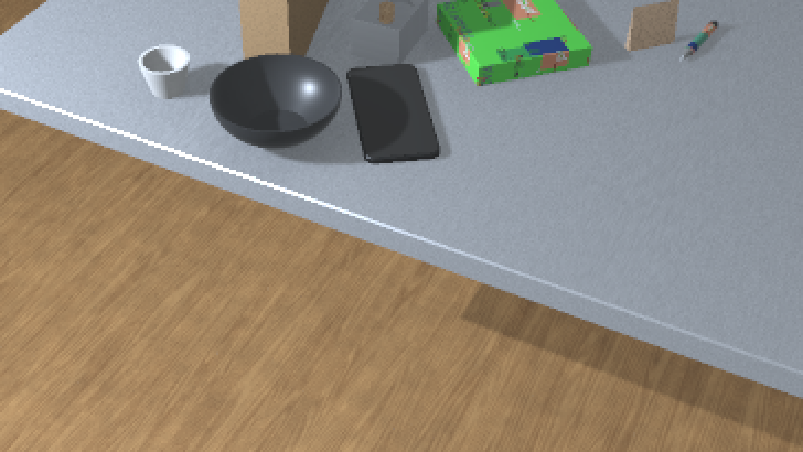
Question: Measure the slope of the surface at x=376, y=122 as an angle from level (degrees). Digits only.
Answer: 0

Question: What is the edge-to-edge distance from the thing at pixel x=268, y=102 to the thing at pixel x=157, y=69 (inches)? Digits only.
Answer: 2.0

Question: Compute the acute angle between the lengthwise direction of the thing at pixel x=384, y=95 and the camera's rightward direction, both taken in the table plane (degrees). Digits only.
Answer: 81

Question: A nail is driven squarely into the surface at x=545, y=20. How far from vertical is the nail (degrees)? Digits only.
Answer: 0

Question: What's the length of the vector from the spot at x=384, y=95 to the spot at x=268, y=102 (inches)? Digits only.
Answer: 4.8

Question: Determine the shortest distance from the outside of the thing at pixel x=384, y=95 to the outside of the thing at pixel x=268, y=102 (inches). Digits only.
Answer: 1.2

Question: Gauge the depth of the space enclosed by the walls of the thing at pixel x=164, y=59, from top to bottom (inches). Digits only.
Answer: 1.4

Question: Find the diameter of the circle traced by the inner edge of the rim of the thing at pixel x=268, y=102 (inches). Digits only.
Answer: 5.1

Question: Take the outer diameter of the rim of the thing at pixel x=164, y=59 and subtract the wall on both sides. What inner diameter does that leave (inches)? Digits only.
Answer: 1.8

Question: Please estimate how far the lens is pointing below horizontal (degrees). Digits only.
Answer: 43

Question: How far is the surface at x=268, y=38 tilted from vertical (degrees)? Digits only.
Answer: 0

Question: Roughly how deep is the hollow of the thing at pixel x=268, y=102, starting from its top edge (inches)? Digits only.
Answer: 1.8

